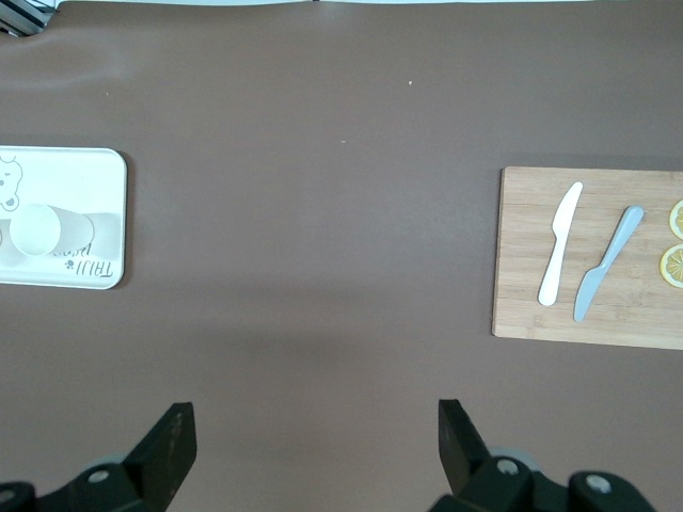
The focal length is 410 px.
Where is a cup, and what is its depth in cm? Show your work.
Location: (35, 229)
Endpoints: (51, 206), (51, 252)
Size in pixels = 252 - 206 = 46 px
Physical size: about 6.5 cm
Depth = focal length * physical size / size in pixels = 410 * 6.5 / 46 = 57.9 cm
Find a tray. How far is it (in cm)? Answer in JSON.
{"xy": [108, 180], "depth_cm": 64.4}
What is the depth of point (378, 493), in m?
0.615
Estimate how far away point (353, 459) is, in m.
0.618
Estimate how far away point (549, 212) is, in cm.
56.4
